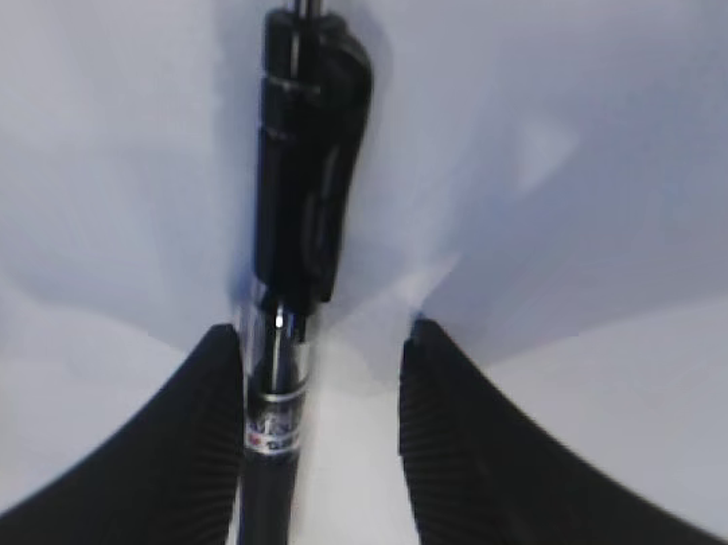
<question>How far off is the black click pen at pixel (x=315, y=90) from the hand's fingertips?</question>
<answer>5.1 centimetres.</answer>
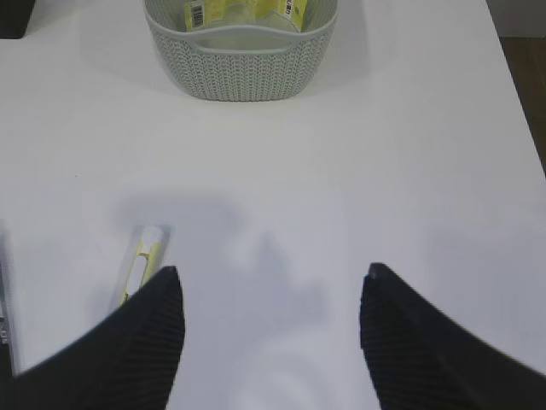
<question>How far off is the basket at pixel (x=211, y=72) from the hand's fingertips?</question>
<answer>25.0 centimetres.</answer>
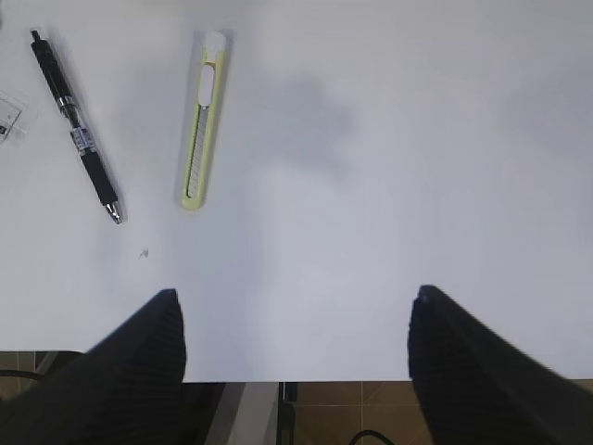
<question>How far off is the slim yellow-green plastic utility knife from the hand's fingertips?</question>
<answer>22.9 centimetres.</answer>
